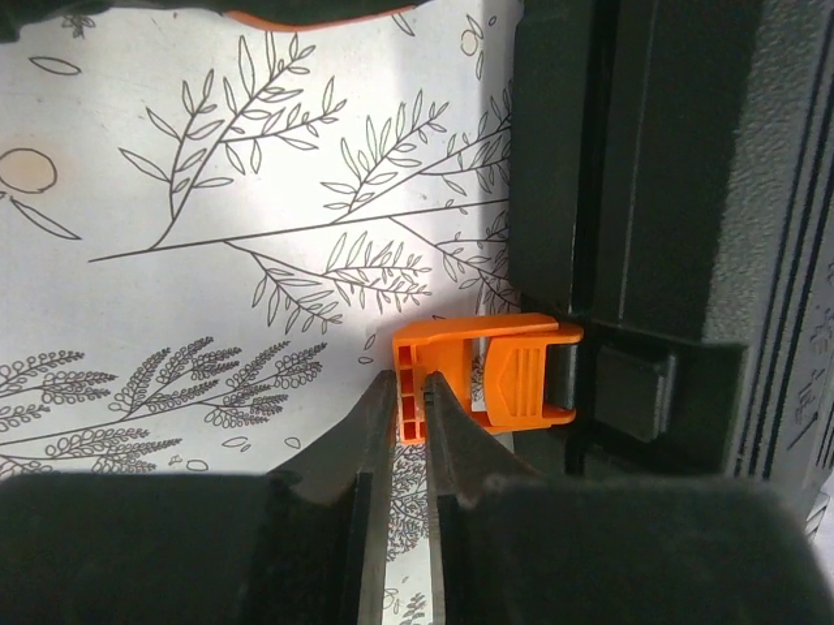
[request] For this image, determine the depth of the black tool case located at <673, 228>.
[reply] 111 mm
[request] With respect to the gripper, is the black tool case located at <673, 228> located on the left or on the right?
[reply] Right
